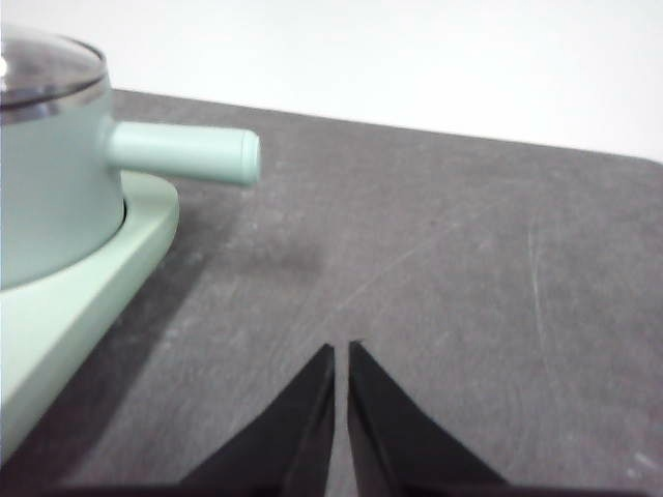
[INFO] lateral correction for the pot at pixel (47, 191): left
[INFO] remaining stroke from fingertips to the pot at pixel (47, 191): 0.118 m
